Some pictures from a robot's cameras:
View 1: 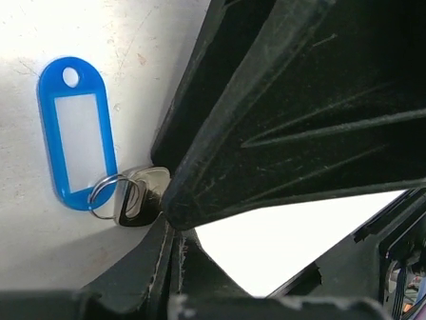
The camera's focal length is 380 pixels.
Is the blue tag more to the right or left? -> Left
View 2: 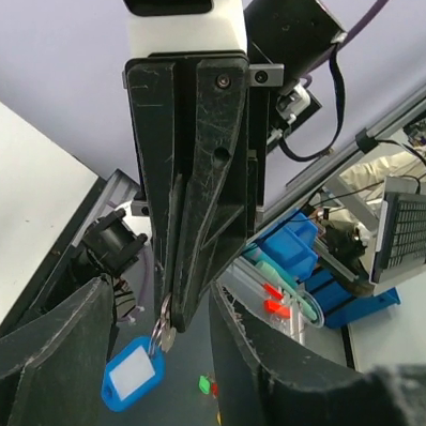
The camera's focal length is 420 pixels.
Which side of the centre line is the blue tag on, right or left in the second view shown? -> Left
